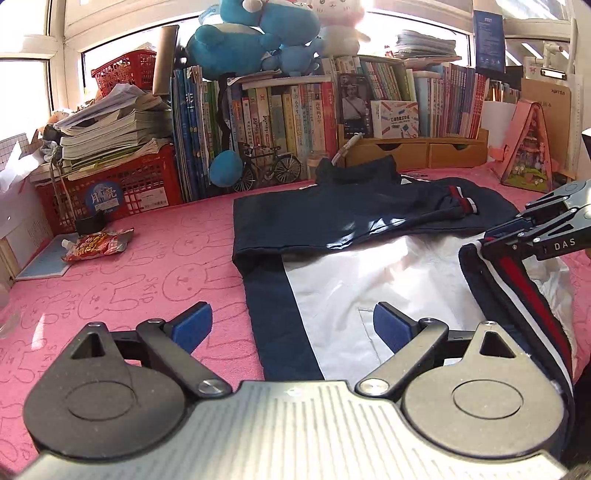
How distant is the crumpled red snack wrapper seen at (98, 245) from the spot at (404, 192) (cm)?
around 54 centimeters
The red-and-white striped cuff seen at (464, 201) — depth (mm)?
around 419 millimeters
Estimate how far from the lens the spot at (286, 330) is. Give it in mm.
around 232 millimeters
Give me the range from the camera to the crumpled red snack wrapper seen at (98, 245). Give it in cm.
around 38 centimeters
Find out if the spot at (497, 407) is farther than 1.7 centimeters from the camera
yes
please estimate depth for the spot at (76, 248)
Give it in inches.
around 15 inches
